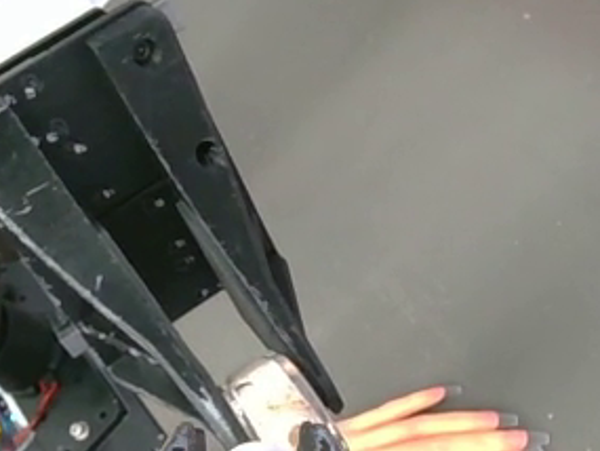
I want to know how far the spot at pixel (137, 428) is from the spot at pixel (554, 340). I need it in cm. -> 29.3 cm
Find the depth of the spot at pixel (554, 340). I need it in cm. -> 47.9 cm
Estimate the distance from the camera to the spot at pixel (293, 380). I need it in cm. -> 21.4 cm
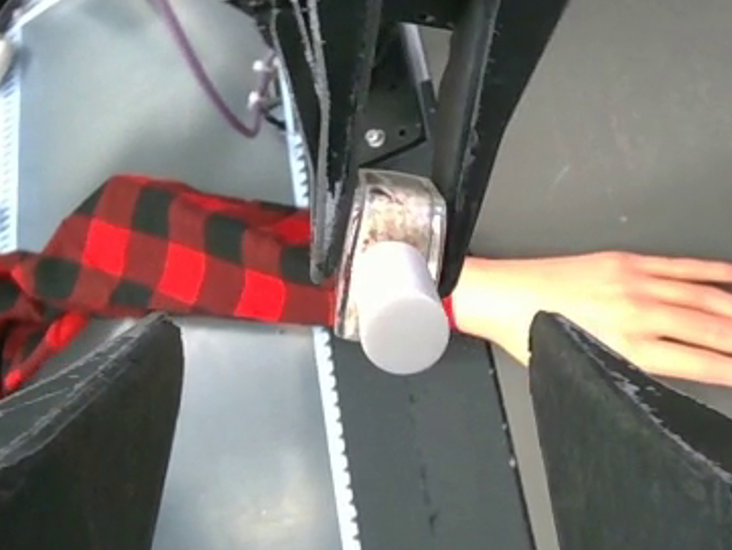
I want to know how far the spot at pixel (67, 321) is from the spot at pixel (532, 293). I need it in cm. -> 41.3 cm
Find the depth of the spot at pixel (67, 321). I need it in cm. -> 68.0 cm
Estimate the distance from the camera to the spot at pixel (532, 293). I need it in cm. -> 46.2 cm
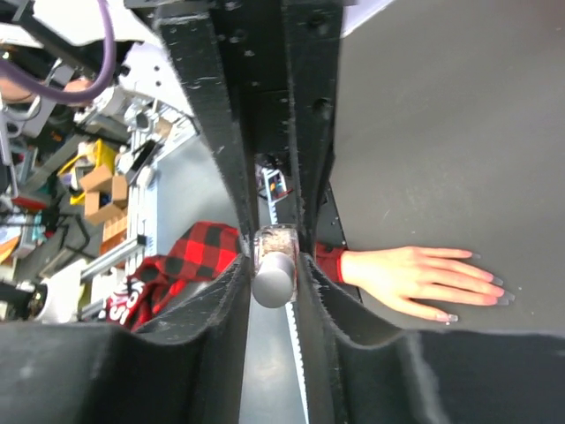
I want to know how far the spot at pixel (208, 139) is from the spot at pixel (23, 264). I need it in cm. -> 401.4 cm
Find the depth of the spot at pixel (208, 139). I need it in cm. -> 15.1 cm
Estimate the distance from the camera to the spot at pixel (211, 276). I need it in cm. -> 63.6 cm
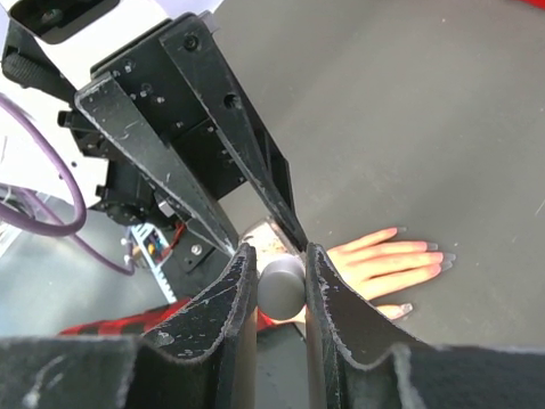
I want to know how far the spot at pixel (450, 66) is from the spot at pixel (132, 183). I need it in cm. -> 39.5 cm
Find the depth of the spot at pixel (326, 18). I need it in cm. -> 61.0 cm
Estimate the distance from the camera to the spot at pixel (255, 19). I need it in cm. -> 68.4 cm
